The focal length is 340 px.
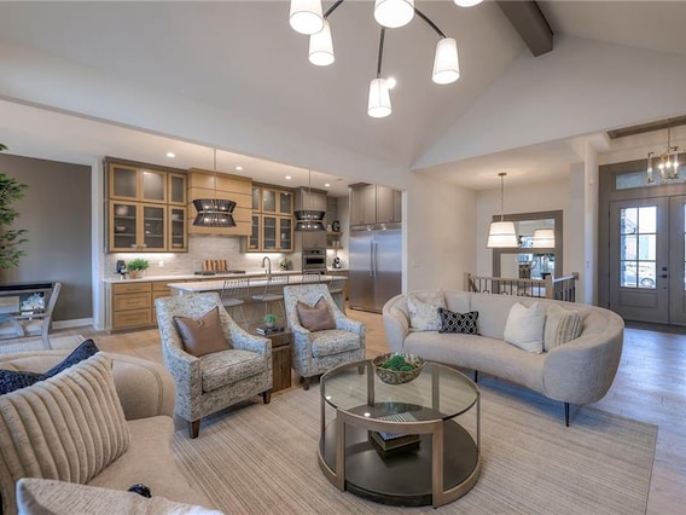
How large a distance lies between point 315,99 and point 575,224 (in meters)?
4.43

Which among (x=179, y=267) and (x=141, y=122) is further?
(x=179, y=267)

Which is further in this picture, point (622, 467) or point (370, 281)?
point (370, 281)

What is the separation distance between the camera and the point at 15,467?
43.8 inches

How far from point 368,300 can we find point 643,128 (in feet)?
18.8

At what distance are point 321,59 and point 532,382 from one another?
2866 mm

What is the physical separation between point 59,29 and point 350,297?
6456mm

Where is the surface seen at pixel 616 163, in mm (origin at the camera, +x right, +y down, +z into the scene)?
(5001, -1709, 5899)

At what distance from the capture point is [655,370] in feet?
11.8

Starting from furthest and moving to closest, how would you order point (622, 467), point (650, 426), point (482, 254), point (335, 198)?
point (335, 198), point (482, 254), point (650, 426), point (622, 467)

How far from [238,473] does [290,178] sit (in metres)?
5.89

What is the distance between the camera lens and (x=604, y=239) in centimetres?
608

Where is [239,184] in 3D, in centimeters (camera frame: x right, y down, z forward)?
(-210, -150, 700)

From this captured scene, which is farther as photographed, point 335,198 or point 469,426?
point 335,198

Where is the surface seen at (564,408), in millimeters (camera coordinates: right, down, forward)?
(1868, 1264, 2738)

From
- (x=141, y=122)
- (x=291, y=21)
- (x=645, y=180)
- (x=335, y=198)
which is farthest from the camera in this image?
(x=335, y=198)

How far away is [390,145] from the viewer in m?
5.14

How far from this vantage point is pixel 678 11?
109 inches

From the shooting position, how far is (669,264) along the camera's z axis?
549 cm

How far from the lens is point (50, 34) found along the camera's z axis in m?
2.52

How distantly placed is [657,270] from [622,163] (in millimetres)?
1973

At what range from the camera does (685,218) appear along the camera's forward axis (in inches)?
210

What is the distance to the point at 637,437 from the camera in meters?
2.37
